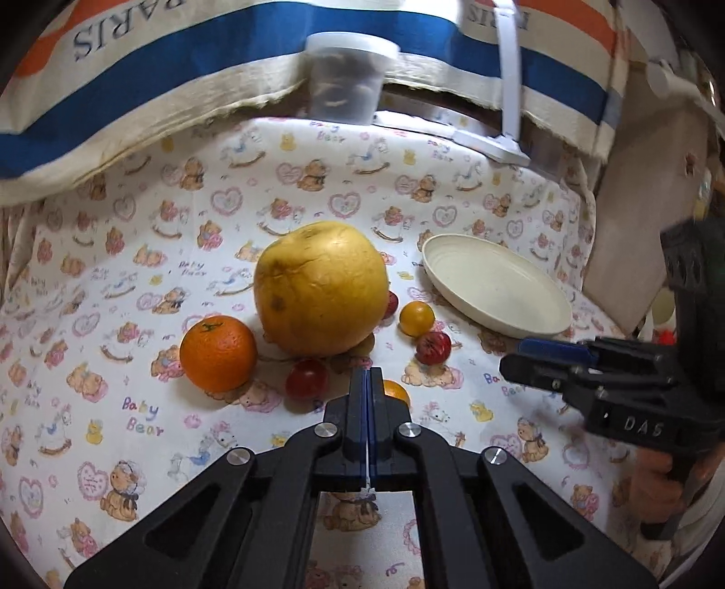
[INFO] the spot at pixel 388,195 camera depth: 30.1 centimetres
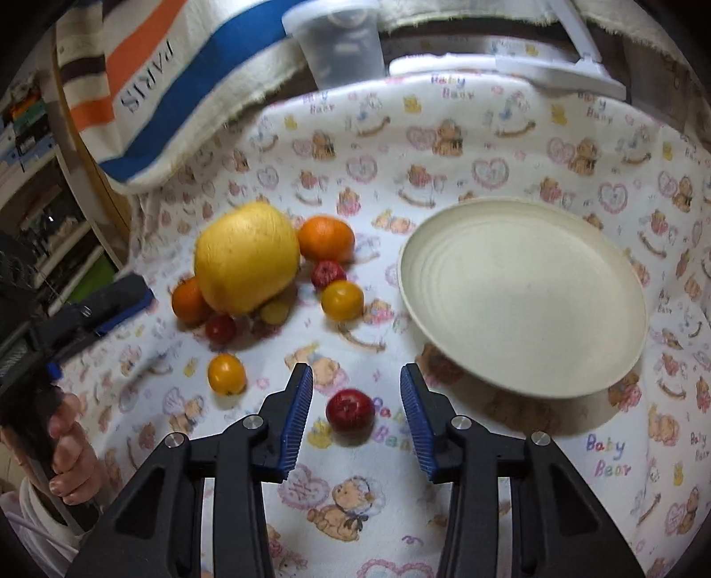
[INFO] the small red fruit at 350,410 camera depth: 12.8 centimetres
